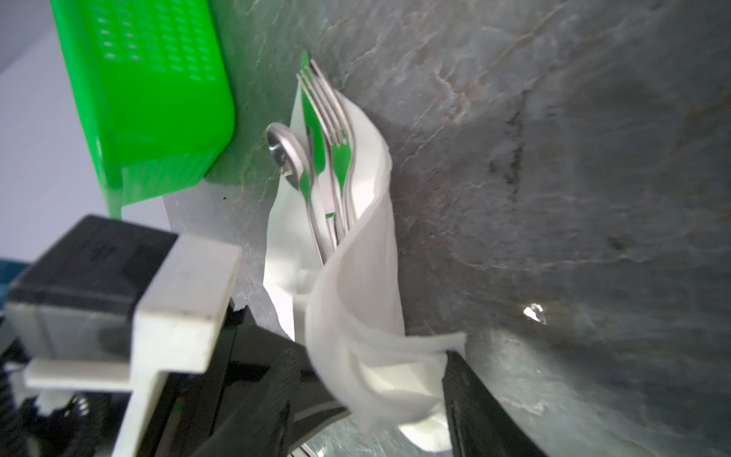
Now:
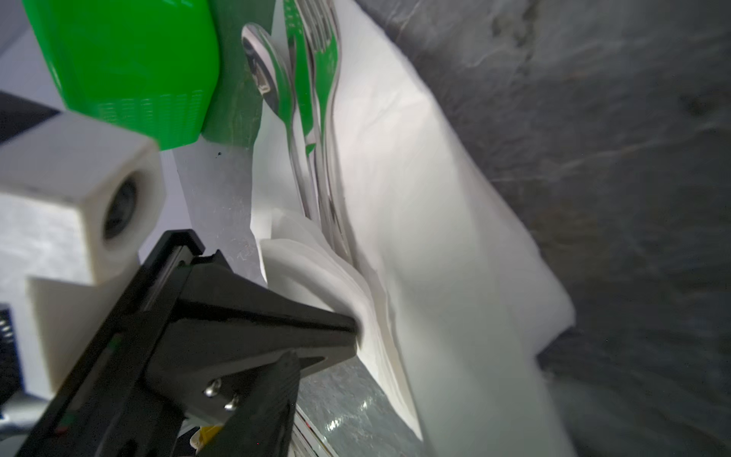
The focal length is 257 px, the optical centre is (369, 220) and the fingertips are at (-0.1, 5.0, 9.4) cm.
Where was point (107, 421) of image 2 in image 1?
out of view
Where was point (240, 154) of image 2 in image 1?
[251, 203]
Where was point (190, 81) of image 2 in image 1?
[207, 141]
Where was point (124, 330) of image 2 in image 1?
[186, 394]
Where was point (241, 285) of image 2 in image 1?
[278, 343]
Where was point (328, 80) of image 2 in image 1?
[345, 166]
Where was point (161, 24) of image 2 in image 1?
[188, 98]
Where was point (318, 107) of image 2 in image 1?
[336, 184]
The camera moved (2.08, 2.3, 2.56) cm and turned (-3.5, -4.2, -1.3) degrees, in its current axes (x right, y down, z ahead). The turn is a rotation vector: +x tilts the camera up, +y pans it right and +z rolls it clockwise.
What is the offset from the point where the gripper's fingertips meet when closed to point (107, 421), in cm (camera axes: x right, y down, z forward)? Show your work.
Match in image 1: out of view, so can't triangulate
Depth ~ 8.1 cm
Right of the camera ~ -8.3 cm
Down from the camera ~ 6.0 cm
Offset = (right, down, depth) - fingertips = (-8.3, 6.0, 8.1) - (-0.1, 5.0, 9.4) = (-8.2, 1.0, -1.3) cm
Between the fingers? no
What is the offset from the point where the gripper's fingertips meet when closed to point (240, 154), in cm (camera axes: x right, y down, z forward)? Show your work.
Match in image 1: (251, 203)
Lens distortion: small
Without the rotation = (251, 203) rotated by (3.5, 4.2, 1.3) degrees = (273, 185)
Disparity in x = 273 - 240 = 33 px
Pixels from centre = 273 - 369 = -96 px
Depth = (focal length * move right - pixels from centre * move ahead) / disparity = (257 * 2.08 - (-96) * 2.56) / 33 = (534.56 - (-245.76)) / 33 = 780.32 / 33 = 23.6 cm
Right of the camera ~ -11.8 cm
Down from the camera ~ -5.7 cm
Offset = (right, down, depth) - fingertips = (-11.8, -5.7, 23.6) - (-0.1, 5.0, 9.4) = (-11.7, -10.7, 14.2) cm
Between the fingers? no
